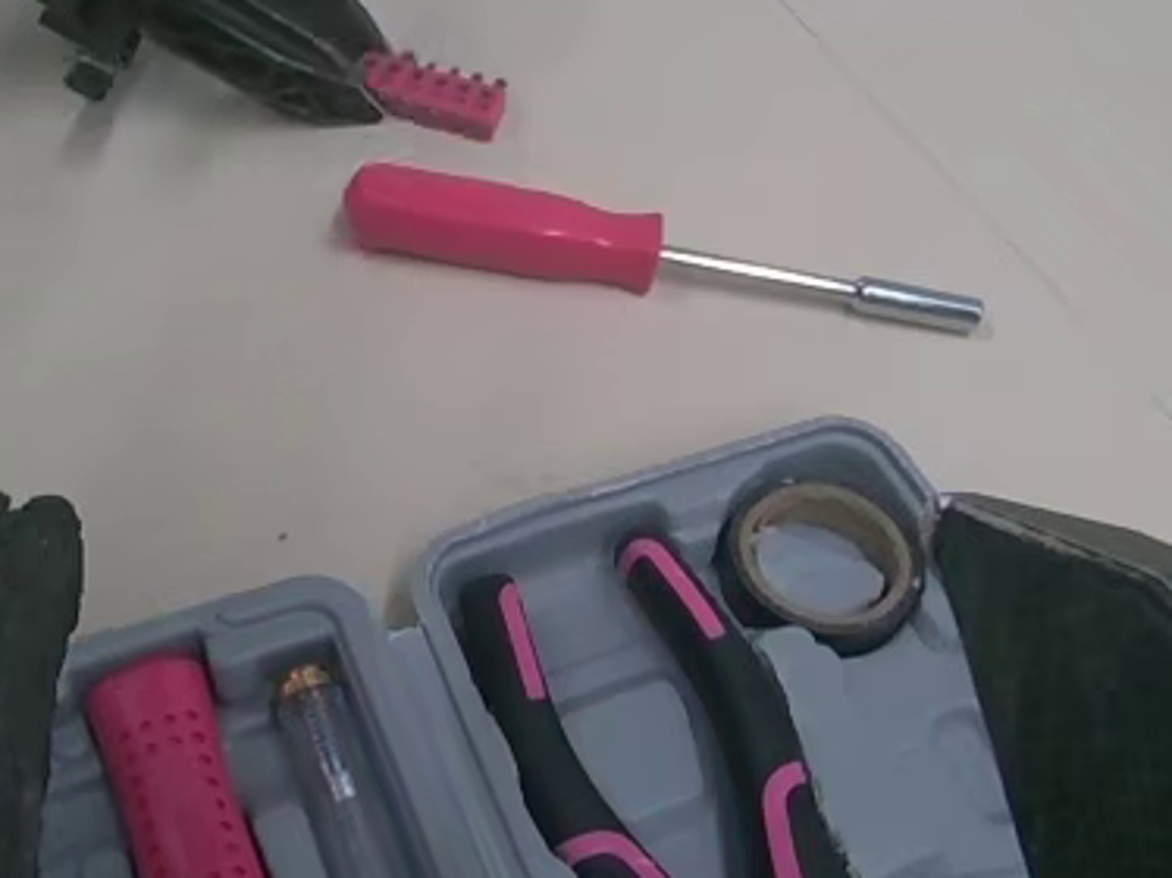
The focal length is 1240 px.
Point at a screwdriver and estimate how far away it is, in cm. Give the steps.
Position in the image: (408, 211)
Edge pixels: (344, 200), (981, 309)
Size in the image = √((981 − 344)² + (309 − 200)²) = 646 px
Physical size ≈ 17.1 cm
Depth = focal length × physical size / size in the image = 1240 × 17.1 / 646 = 32.8 cm
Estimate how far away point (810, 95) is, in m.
0.391
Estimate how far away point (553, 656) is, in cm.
25.8
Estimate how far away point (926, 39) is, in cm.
41.1
